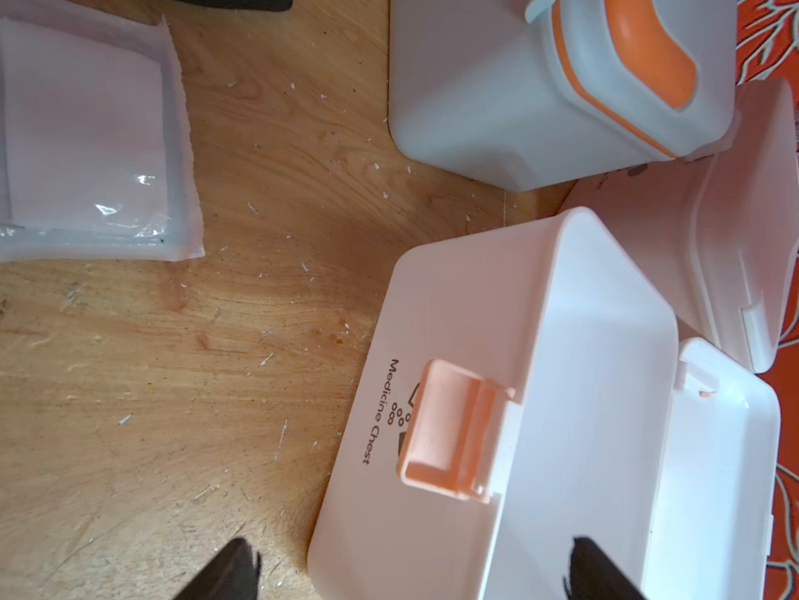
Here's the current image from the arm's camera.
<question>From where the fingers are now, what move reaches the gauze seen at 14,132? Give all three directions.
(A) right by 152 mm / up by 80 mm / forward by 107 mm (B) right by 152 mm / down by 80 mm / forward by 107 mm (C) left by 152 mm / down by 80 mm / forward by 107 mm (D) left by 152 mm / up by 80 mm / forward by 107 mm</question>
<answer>D</answer>
